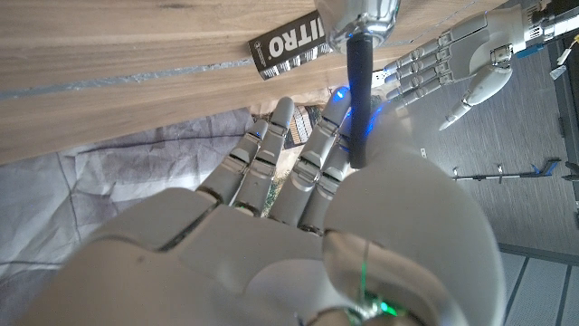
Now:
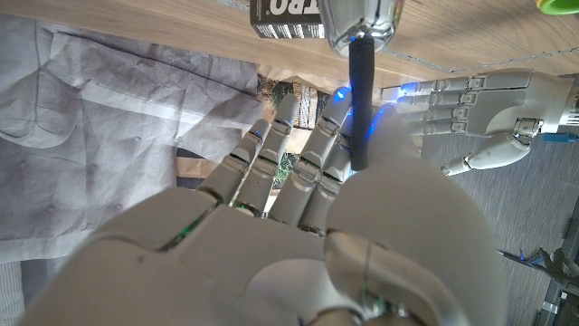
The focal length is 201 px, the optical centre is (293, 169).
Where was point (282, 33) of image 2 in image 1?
[283, 69]
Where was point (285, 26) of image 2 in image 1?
[286, 62]
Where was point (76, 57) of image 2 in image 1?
[98, 168]
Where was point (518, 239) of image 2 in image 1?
[526, 156]
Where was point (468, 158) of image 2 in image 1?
[465, 99]
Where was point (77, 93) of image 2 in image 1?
[108, 199]
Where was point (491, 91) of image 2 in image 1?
[459, 40]
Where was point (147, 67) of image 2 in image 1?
[159, 149]
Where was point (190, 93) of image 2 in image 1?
[201, 156]
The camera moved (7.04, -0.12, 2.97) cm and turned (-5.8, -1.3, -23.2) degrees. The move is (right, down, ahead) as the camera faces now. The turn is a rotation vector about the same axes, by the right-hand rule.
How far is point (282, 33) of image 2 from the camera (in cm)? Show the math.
Match in image 1: (283, 69)
Lens distortion: small, but non-square pixels can throw off triangulation
Depth by eye ≈ 26.7 cm
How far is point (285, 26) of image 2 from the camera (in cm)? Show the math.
Match in image 1: (286, 62)
Lens distortion: small, but non-square pixels can throw off triangulation
Depth by eye ≈ 24.8 cm
